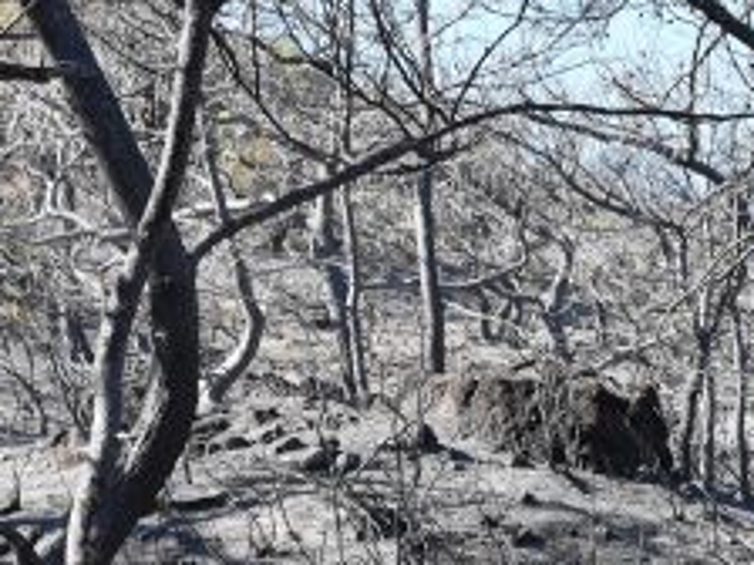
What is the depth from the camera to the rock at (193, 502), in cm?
1358.6
